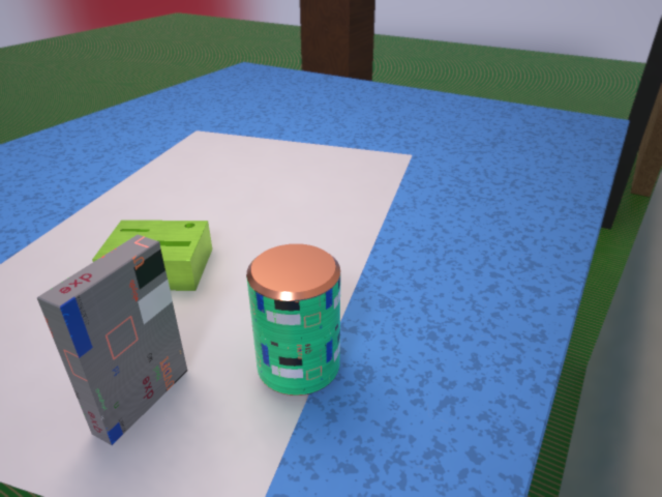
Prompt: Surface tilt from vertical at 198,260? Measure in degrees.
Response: 0

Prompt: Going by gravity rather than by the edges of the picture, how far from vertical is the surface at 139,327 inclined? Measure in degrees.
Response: 0

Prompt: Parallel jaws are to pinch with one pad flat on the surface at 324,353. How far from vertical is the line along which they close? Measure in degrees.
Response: 90

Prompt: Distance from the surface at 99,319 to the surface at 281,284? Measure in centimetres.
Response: 12.7

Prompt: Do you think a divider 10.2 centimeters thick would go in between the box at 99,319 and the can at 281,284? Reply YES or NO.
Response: NO

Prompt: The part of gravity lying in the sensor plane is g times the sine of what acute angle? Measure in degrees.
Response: 57

